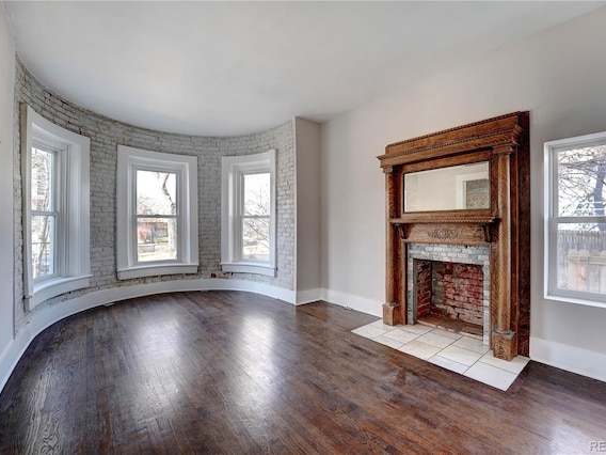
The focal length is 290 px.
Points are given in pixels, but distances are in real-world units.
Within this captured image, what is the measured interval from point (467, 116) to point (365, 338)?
2650 mm

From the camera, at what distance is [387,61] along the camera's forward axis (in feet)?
9.79

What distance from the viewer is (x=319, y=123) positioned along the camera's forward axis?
4804mm

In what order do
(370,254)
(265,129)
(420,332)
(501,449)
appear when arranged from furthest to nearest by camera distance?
1. (265,129)
2. (370,254)
3. (420,332)
4. (501,449)

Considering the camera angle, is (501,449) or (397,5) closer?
(501,449)

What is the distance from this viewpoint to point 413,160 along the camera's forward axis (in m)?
3.34

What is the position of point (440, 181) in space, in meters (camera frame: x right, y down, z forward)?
(1.56, -0.53, 3.21)

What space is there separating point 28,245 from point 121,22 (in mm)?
2429

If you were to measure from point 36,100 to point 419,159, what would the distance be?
15.0 ft

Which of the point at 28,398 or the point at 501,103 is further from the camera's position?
the point at 501,103

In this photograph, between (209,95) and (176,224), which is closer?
(209,95)

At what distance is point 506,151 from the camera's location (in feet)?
8.42

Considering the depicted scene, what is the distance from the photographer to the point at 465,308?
11.4 feet

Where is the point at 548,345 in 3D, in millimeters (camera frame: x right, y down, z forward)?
(2191, 1048, 2473)

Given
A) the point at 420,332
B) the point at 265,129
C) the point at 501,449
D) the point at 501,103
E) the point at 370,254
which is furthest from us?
the point at 265,129

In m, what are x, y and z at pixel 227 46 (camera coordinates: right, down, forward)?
(-0.70, -1.70, 2.76)

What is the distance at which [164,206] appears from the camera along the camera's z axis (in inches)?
217

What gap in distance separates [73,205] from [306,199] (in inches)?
132

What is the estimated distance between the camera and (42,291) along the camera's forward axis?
3540mm

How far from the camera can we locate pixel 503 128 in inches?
104

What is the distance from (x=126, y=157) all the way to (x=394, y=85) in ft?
14.2

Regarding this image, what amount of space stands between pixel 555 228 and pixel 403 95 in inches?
88.4

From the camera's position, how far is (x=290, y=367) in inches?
102
